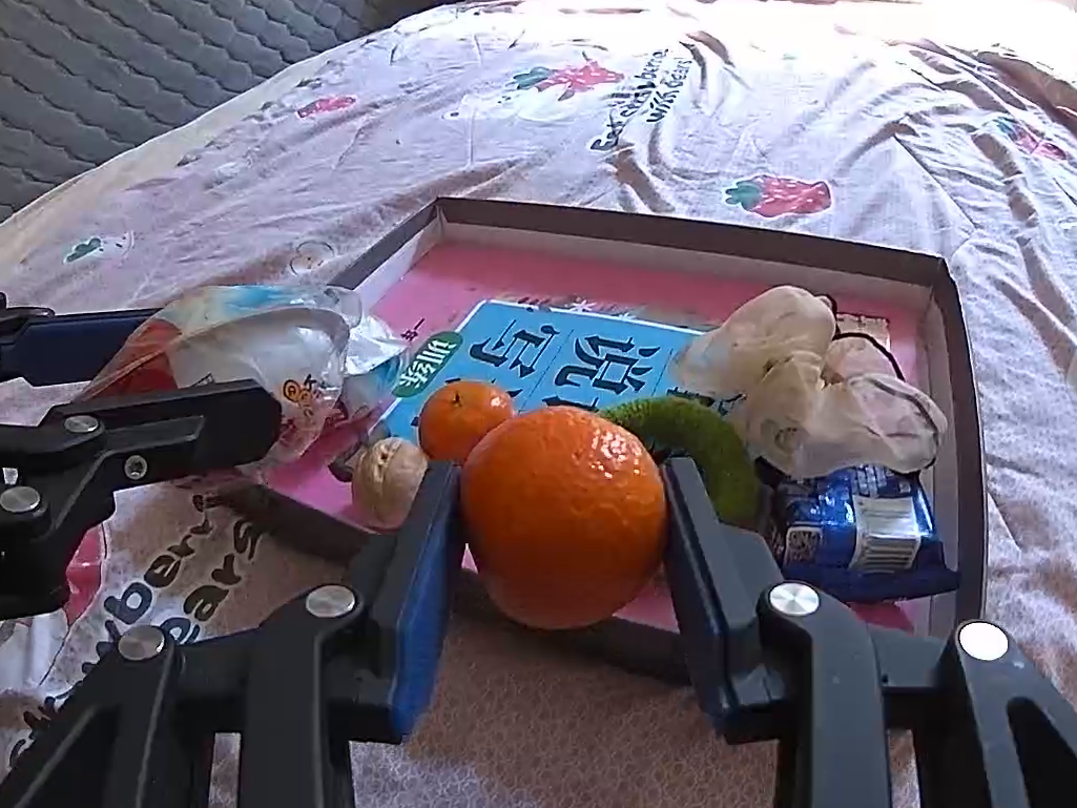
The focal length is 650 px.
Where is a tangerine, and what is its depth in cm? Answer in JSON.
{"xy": [561, 494], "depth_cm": 9.8}
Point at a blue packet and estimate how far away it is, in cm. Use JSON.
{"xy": [853, 532], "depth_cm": 17.0}
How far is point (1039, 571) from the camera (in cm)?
17.2
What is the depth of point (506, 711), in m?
0.166
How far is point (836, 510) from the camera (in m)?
0.177
